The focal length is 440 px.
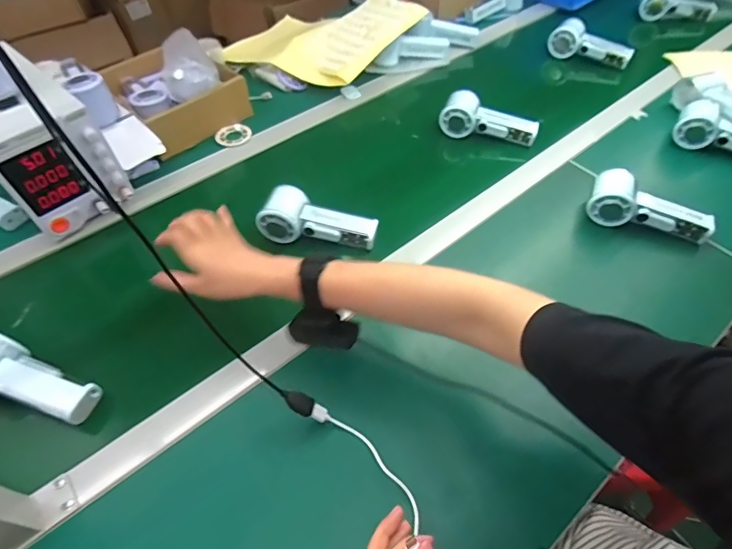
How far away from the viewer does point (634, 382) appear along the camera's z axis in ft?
0.925

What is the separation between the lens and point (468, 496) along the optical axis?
0.419m

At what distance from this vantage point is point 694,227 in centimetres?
57.6

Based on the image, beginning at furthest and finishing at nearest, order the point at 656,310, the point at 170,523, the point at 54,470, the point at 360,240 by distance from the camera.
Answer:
the point at 54,470
the point at 656,310
the point at 360,240
the point at 170,523

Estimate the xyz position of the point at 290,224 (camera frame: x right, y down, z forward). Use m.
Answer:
(-0.098, -0.065, 0.582)

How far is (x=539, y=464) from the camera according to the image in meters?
0.408

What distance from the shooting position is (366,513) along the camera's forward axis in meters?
0.434

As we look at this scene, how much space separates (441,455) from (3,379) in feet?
1.484

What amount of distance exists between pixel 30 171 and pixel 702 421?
0.698 metres

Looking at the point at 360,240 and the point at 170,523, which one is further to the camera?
the point at 360,240

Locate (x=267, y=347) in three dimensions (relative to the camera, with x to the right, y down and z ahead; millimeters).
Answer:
(-101, 74, 456)

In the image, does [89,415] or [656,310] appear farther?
[656,310]

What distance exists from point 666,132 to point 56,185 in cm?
92.7

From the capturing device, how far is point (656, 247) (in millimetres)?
607

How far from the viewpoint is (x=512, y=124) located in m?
0.723

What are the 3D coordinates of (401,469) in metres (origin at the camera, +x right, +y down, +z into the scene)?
(0.035, 0.192, 0.436)

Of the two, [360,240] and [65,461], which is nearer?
[360,240]

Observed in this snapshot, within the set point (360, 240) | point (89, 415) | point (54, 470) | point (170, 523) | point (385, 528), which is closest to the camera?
point (385, 528)

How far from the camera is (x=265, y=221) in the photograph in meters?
0.588

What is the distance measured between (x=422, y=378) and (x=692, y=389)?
0.761ft

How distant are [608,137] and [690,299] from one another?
35.7 cm

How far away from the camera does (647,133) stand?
2.547 ft

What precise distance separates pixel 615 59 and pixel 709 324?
1.786 feet
